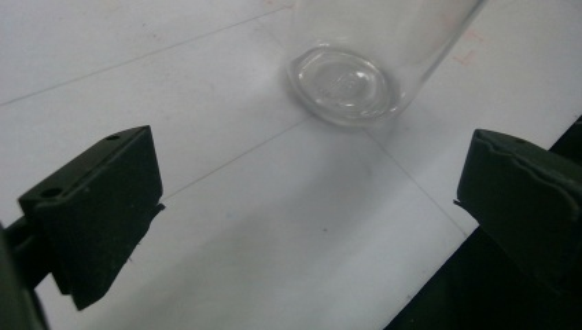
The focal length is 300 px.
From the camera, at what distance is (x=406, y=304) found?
0.137 metres

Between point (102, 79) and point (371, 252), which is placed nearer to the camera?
point (371, 252)

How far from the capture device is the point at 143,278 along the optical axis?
124 millimetres

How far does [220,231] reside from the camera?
13.9cm

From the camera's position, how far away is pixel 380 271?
0.142m

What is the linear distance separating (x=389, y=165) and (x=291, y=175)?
0.191 ft

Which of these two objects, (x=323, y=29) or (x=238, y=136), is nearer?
(x=238, y=136)

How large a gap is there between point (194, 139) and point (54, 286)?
8.7 cm

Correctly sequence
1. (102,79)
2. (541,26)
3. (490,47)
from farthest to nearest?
1. (541,26)
2. (490,47)
3. (102,79)

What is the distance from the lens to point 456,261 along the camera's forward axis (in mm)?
151

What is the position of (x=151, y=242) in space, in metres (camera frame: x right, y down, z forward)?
(-0.062, 0.034, 0.132)

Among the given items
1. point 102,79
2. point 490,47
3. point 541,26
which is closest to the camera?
point 102,79

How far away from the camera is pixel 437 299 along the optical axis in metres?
0.140

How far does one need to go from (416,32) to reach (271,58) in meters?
0.127

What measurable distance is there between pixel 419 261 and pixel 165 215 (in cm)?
12.5

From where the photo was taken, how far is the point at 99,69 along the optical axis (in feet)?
0.574

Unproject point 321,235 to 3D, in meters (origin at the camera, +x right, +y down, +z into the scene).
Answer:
(0.015, 0.034, 0.146)

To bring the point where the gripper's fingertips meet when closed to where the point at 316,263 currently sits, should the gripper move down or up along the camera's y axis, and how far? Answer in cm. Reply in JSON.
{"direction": "down", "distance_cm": 5.0}

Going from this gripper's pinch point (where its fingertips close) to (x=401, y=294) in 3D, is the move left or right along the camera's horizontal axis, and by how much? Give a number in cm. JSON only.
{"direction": "right", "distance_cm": 4.7}

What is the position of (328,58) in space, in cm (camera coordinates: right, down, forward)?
(2.6, -7.5, 20.9)

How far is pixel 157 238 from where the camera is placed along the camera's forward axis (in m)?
0.133

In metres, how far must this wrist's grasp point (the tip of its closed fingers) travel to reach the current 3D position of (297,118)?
0.075

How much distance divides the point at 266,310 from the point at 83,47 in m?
0.186

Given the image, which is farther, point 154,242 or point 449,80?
point 449,80

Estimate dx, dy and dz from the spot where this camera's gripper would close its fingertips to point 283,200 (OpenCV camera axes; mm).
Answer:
(-9, 22, 44)

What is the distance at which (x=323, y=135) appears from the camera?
0.176m
